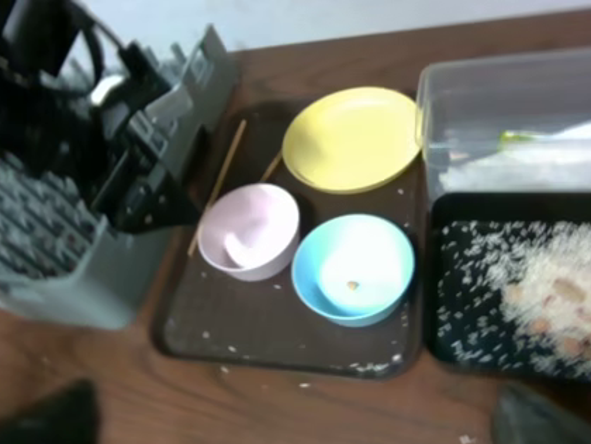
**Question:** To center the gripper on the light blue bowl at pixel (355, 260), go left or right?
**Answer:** right

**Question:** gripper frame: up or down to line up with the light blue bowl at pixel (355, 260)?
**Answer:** down

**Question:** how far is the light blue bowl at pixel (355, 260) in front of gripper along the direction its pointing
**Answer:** ~37.3 cm

